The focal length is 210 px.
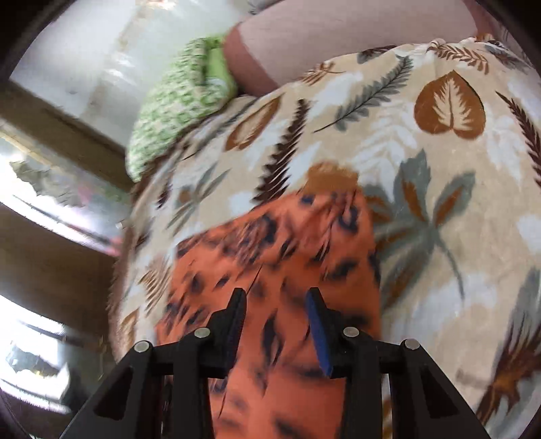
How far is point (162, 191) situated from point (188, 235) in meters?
0.270

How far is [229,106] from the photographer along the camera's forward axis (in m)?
0.465

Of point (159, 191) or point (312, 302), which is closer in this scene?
point (312, 302)

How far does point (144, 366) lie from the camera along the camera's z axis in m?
0.053

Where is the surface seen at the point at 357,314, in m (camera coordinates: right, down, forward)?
(0.054, 0.049, 0.120)

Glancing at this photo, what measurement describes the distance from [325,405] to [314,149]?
0.925ft

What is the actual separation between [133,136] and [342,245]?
783 millimetres

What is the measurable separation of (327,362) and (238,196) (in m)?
0.289

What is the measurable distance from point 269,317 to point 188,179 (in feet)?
1.349

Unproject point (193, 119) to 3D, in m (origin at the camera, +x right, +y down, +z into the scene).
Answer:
(-0.210, -0.309, 0.450)

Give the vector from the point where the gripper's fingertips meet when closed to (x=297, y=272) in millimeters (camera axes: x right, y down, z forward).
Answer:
(16, -10, 31)

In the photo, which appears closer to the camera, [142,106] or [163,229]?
[163,229]

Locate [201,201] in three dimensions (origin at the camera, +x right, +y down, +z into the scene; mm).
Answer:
(-142, -70, 382)

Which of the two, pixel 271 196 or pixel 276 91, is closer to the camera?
pixel 271 196

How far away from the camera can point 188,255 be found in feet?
0.801

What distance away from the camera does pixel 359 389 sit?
48mm

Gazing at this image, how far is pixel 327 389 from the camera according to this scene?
104 mm

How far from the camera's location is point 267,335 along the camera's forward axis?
0.145 m

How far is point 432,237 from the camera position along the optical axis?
143 millimetres

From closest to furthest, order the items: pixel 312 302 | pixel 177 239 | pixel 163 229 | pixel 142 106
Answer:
pixel 312 302
pixel 177 239
pixel 163 229
pixel 142 106

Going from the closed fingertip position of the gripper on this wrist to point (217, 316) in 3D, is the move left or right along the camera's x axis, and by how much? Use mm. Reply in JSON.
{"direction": "left", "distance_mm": 28}

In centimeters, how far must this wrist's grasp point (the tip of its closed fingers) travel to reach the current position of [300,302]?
2.5

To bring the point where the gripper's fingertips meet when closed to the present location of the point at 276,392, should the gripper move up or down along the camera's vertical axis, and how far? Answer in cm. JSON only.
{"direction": "down", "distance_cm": 7.7}

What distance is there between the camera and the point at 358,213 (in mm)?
155

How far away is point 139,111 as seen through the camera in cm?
77.8

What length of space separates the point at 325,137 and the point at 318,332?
25.6 cm

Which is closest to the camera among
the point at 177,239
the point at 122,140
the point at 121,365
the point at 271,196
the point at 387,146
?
the point at 121,365
